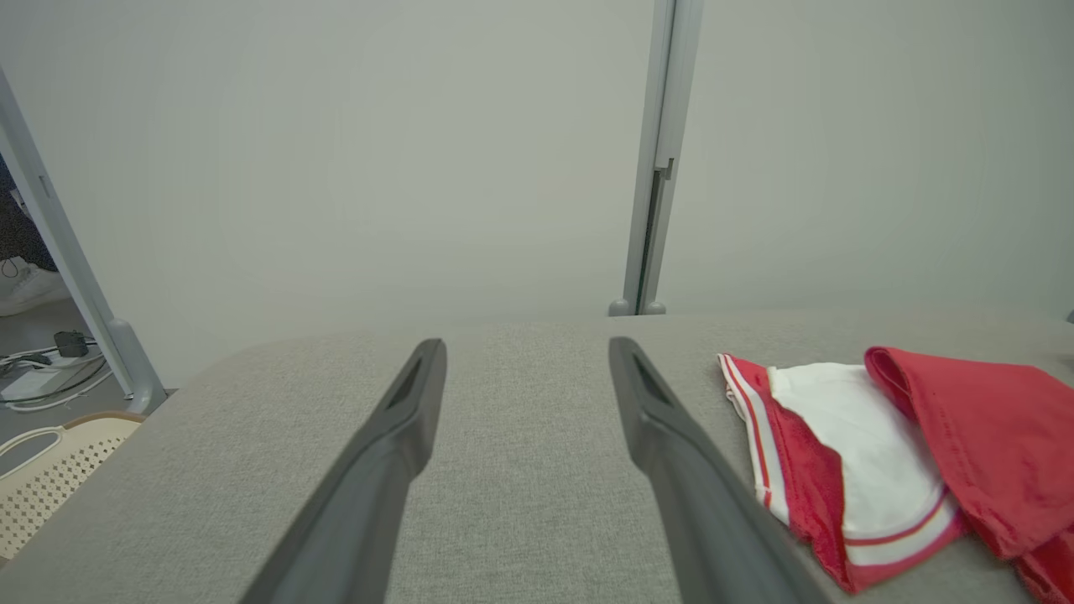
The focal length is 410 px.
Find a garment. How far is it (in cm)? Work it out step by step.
Position in the image: (848, 479)
Opposite edges: (789, 369), (894, 574)
Apparent span = √((894 - 789)² + (574 - 369)²) = 230 px
Physical span ≈ 12.5 cm
Distance = focal length · physical span / apparent span = 410 · 12.5 / 230 = 22.3 cm
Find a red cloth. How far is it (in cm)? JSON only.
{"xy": [990, 409], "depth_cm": 23.1}
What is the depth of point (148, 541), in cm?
23.2
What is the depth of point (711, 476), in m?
0.066
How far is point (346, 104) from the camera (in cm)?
60.6
